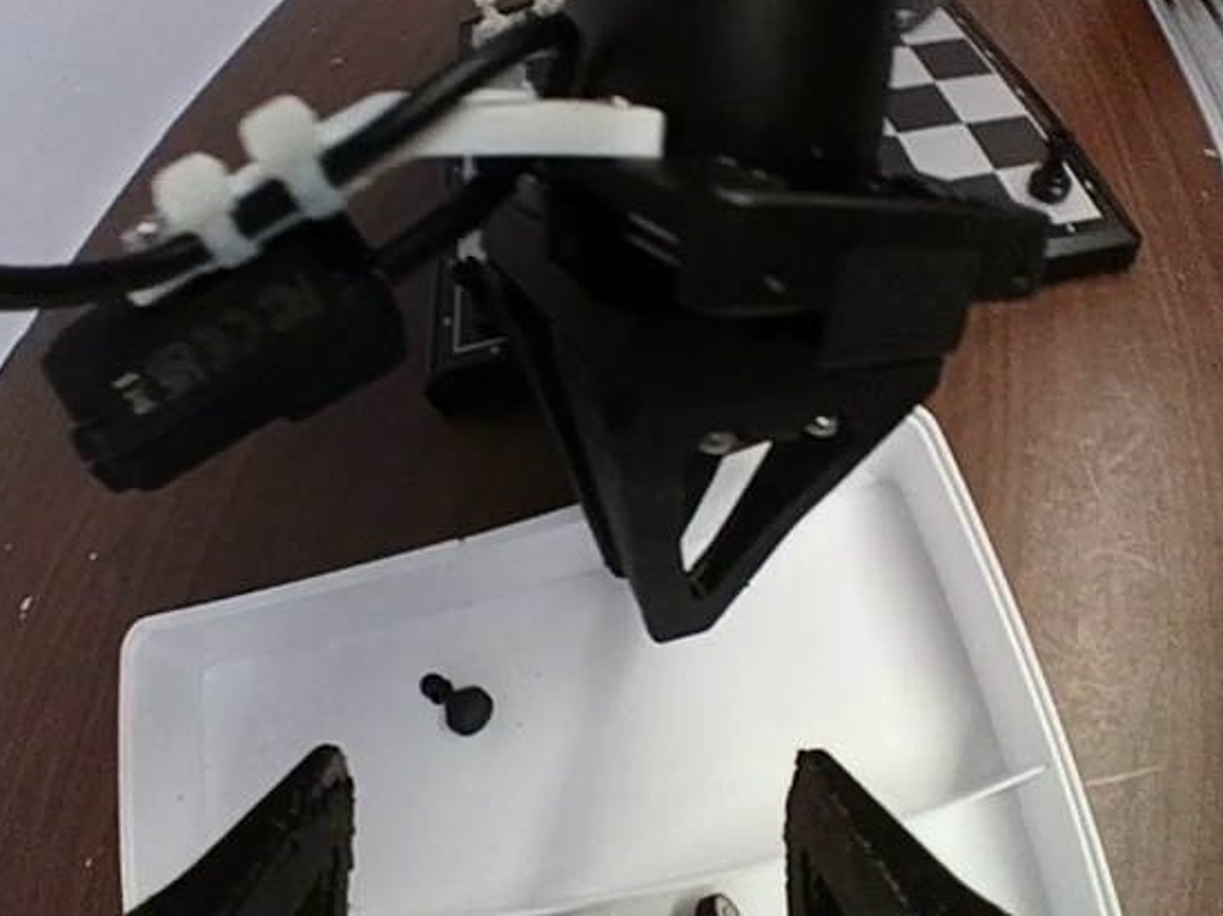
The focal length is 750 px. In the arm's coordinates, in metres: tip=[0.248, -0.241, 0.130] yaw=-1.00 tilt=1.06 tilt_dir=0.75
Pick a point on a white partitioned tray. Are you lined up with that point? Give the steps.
White partitioned tray: pixel (620, 787)
Where the gripper would land if lowered vertically: (693, 822)
Error right in the image ≈ -0.021 m
Error up in the image ≈ 0.012 m
Image right, in the arm's axes = (cos(yaw), sin(yaw)) = (cos(-1.00), sin(-1.00)) = (0.540, -0.841)
Image up, in the arm's axes = (-sin(yaw), cos(yaw)) = (0.841, 0.540)
Move = error right × image right + error up × image up = -0.021 × (0.540, -0.841) + 0.012 × (0.841, 0.540) = (-0.001, 0.024) m
New position = tip + move = (0.248, -0.241) + (-0.001, 0.024) = (0.247, -0.217) m
Distance to move = √((-0.001)² + 0.024²) = 0.024 m
Lined up (within 0.02 m)? 0.024 ≥ 0.02, so no
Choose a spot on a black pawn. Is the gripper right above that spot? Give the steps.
Black pawn: pixel (466, 705)
Where the gripper would land if lowered vertically: (693, 822)
Error right in the image ≈ -0.066 m
Error up in the image ≈ 0.038 m
Image right, in the arm's axes = (cos(yaw), sin(yaw)) = (cos(-1.00), sin(-1.00)) = (0.540, -0.841)
Image up, in the arm's axes = (-sin(yaw), cos(yaw)) = (0.841, 0.540)
Move = error right × image right + error up × image up = -0.066 × (0.540, -0.841) + 0.038 × (0.841, 0.540) = (-0.004, 0.076) m
New position = tip + move = (0.248, -0.241) + (-0.004, 0.076) = (0.244, -0.165) m
Distance to move = √((-0.004)² + 0.076²) = 0.076 m
Lined up (within 0.02 m)? 0.076 ≥ 0.02, so no
